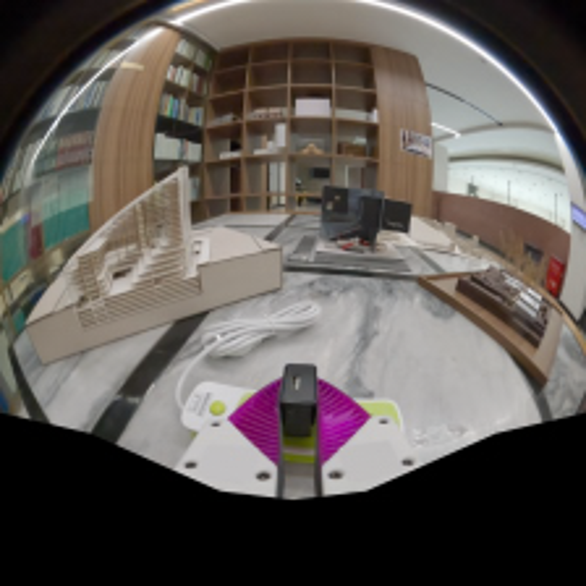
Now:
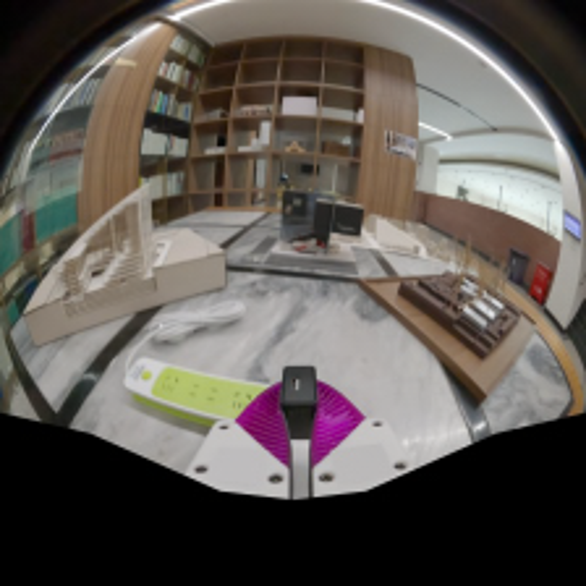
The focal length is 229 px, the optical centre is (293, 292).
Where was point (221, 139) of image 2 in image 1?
[234, 144]
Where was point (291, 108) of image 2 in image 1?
[305, 110]
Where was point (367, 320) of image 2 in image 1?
[440, 317]
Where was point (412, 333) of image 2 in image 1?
[480, 328]
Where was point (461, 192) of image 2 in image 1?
[472, 189]
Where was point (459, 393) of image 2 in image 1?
[528, 380]
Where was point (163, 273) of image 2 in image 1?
[209, 271]
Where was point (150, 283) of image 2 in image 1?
[193, 284]
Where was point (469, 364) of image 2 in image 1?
[530, 353]
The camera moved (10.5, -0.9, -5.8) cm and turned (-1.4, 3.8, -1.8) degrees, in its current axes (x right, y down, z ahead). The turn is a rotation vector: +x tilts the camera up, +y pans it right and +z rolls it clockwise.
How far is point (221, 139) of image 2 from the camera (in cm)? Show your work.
Same point in image 1: (234, 144)
Lens distortion: too large to triangulate
Depth ≈ 309.4 cm
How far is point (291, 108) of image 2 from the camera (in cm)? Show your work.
Same point in image 1: (305, 110)
Lens distortion: too large to triangulate
Depth ≈ 225.0 cm
